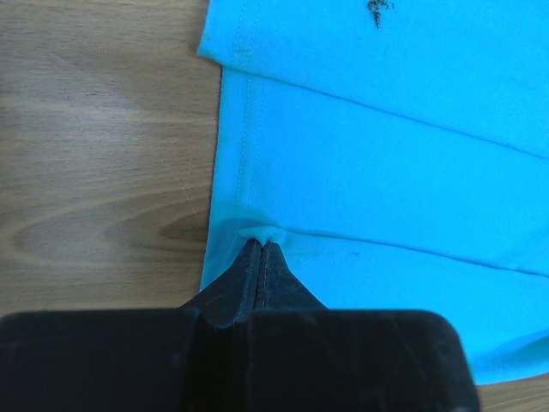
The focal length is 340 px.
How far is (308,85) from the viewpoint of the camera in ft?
0.482

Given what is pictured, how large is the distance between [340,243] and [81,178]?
0.405 ft

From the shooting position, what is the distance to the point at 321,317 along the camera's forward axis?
0.034 m

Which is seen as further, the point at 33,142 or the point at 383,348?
the point at 33,142

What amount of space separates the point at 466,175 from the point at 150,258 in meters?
0.171

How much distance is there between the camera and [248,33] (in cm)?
13.4

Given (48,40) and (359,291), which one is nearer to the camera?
(48,40)

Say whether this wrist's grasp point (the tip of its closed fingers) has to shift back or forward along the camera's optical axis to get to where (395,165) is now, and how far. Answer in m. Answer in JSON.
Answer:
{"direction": "forward", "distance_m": 0.022}

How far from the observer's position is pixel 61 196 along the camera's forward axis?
0.134m

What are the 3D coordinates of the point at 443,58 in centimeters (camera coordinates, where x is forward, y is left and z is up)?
(16.1, -8.1, 7.4)

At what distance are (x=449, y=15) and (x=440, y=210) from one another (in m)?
0.098

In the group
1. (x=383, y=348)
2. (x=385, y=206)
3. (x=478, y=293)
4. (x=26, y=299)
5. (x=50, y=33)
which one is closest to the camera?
(x=383, y=348)

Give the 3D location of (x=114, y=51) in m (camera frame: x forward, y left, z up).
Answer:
(0.125, 0.061, 0.060)

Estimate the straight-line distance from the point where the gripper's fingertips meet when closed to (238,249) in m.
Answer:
0.016

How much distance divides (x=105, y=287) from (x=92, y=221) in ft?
0.103

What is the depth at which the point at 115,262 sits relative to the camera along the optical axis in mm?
148

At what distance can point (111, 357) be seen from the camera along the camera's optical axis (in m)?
0.031

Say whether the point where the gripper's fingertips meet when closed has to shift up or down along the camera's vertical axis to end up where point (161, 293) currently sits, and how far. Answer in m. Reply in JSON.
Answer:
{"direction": "down", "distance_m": 0.023}

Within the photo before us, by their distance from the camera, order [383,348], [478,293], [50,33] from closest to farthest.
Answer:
1. [383,348]
2. [50,33]
3. [478,293]

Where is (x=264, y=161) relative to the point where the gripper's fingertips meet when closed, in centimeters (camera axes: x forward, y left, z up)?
(0.3, 0.0, 3.8)

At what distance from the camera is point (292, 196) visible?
0.528 ft

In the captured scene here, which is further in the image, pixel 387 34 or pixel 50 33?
pixel 387 34

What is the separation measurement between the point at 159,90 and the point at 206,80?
19 mm

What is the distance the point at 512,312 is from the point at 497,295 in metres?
0.023

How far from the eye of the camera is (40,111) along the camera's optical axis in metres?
0.124

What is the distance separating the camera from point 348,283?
0.185 meters

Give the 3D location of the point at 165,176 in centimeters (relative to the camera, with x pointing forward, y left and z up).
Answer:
(14.3, 4.7, 1.5)
